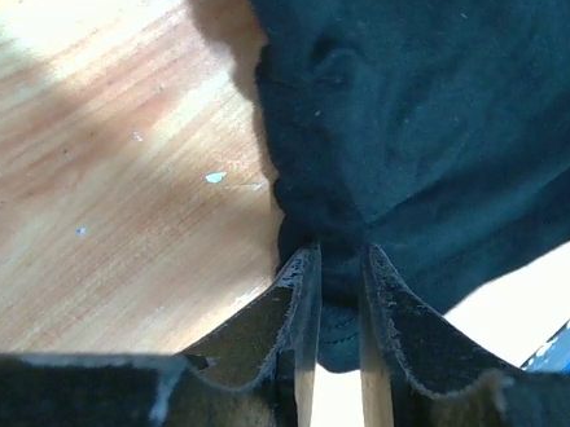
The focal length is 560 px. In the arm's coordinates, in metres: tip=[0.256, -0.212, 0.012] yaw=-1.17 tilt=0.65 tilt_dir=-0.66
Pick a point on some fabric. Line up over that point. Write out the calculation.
Fabric: pixel (496, 8)
Where the gripper would land: (326, 240)
Gap right in the picture ≈ 0.045 m
Gap up in the picture ≈ 0.058 m
Picture right, in the arm's axes = (cos(yaw), sin(yaw)) = (cos(-1.17), sin(-1.17)) = (0.390, -0.921)
Picture up, in the arm's axes = (-sin(yaw), cos(yaw)) = (0.921, 0.390)
Move = gap right × picture right + gap up × picture up = 0.045 × (0.390, -0.921) + 0.058 × (0.921, 0.390) = (0.071, -0.019) m
Target = tip + move = (0.256, -0.212) + (0.071, -0.019) = (0.327, -0.231) m
Length of the move = √(0.071² + (-0.019)²) = 0.073 m
Lined up before the move (within 0.02 m)? 0.073 ≥ 0.02, so no
